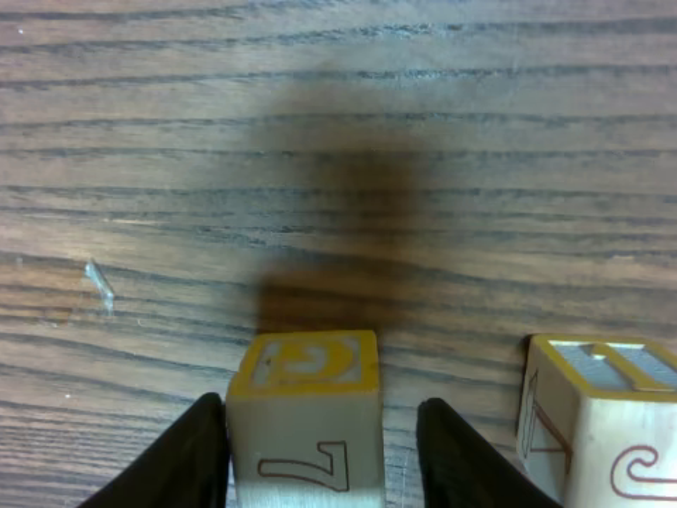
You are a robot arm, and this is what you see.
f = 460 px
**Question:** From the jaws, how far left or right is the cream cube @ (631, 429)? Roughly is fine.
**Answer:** Something like 5 cm right.

